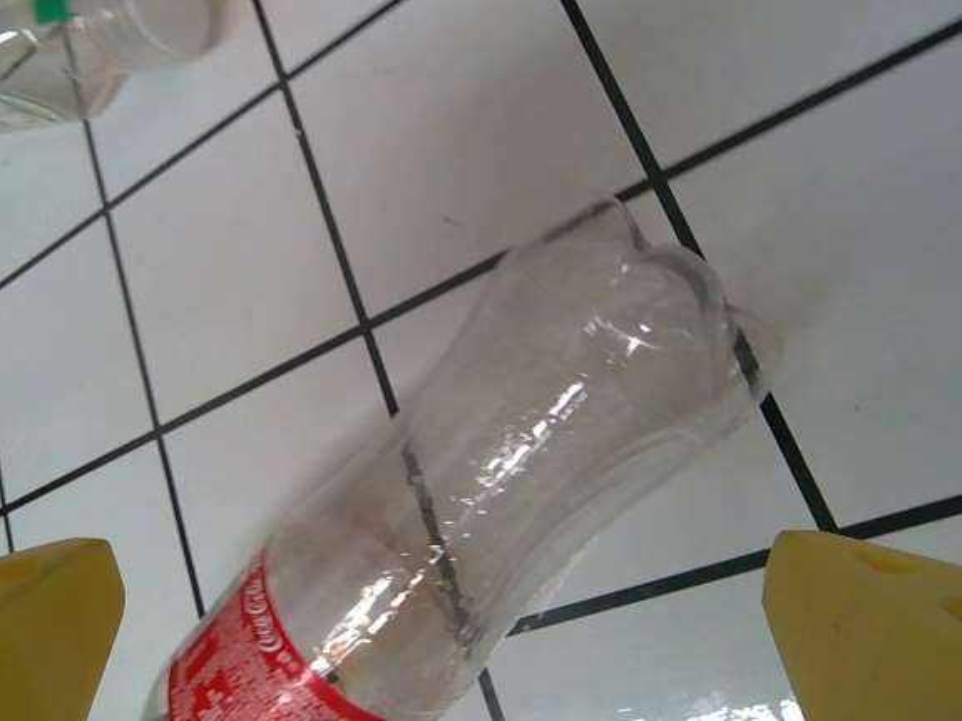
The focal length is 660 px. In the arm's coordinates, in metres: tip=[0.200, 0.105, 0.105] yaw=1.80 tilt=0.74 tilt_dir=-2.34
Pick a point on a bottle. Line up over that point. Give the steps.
Bottle: pixel (15, 35)
Going straight down, the gripper lands at: (573, 508)
Offset right in the image ≈ -0.189 m
Offset up in the image ≈ 0.163 m
Image right, in the arm's axes = (cos(yaw), sin(yaw)) = (cos(1.80), sin(1.80)) = (-0.227, 0.974)
Image up, in the arm's axes = (-sin(yaw), cos(yaw)) = (-0.974, -0.227)
Move = offset right × image right + offset up × image up = -0.189 × (-0.227, 0.974) + 0.163 × (-0.974, -0.227) = (-0.116, -0.221) m
Target = tip + move = (0.200, 0.105) + (-0.116, -0.221) = (0.084, -0.116) m
Length of the move = √((-0.116)² + (-0.221)²) = 0.250 m
Already lined up (within 0.02 m)? 0.250 ≥ 0.02, so no
